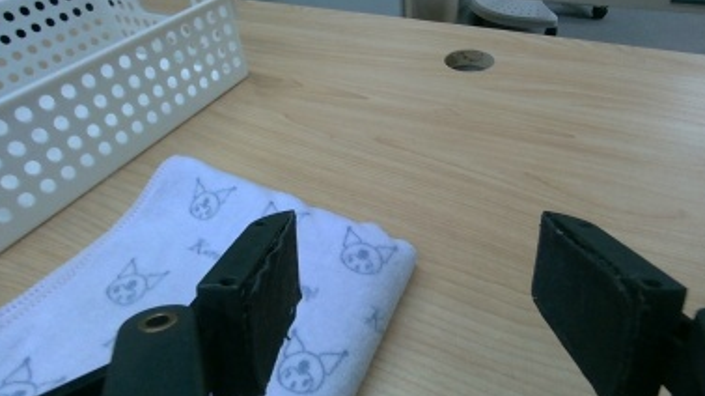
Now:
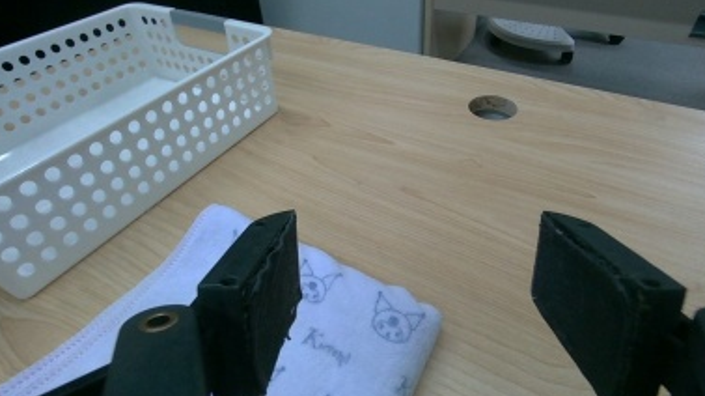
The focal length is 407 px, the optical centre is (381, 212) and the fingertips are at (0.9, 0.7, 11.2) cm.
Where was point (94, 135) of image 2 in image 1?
[43, 86]
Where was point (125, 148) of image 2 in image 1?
[81, 104]
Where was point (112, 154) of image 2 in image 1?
[66, 109]
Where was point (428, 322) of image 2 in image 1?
[400, 255]
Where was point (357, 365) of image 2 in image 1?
[324, 298]
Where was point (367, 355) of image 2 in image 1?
[336, 287]
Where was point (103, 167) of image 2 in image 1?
[57, 123]
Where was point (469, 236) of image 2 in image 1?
[445, 179]
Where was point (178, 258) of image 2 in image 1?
[138, 210]
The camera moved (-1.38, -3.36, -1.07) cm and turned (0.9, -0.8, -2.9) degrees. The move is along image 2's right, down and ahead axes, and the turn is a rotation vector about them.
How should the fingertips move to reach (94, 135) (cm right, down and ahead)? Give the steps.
Same point in image 1: (43, 86)
Lens distortion: small
With the camera's turn undone = (43, 86) rotated by (-0.9, 0.8, 2.9) degrees = (61, 78)
Parallax in y = 78 − 135 = -57 px
Pixels from centre = 78 − 212 = -134 px
Depth = (focal length × move down − pixels from centre × move ahead) ÷ parallax = (407 × (-3.36) − (-134) × (-1.07)) ÷ (-57) = (-1367.52 − 143.38) ÷ (-57) = -1510.9 ÷ (-57) = 26.5 cm
Right of the camera ≈ -18.9 cm
Down from the camera ≈ -5.1 cm
From the fingertips = (right, down, depth) − fingertips = (-18.9, -5.1, 26.5) − (0.9, 0.7, 11.2) = (-19.8, -5.8, 15.3) cm
Between the fingers? no
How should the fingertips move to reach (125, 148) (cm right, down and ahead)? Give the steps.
Same point in image 1: (81, 104)
Lens distortion: small
With the camera's turn undone = (81, 104) rotated by (-0.9, 0.8, 2.9) degrees = (97, 97)
Parallax in y = 97 − 148 = -51 px
Pixels from centre = 97 − 212 = -115 px
Depth = (focal length × move down − pixels from centre × move ahead) ÷ parallax = (407 × (-3.36) − (-115) × (-1.07)) ÷ (-51) = (-1367.52 − 123.05) ÷ (-51) = -1490.57 ÷ (-51) = 29.2 cm
Right of the camera = (x − centre x) × depth ÷ focal length = (125 − 381) × 29.2 ÷ 407 = -18.4 cm
Down from the camera = (y − centre y) × depth ÷ focal length = (148 − 212) × 29.2 ÷ 407 = -4.6 cm
From the fingertips = (right, down, depth) − fingertips = (-18.4, -4.6, 29.2) − (0.9, 0.7, 11.2) = (-19.3, -5.3, 18.0) cm
Between the fingers? no
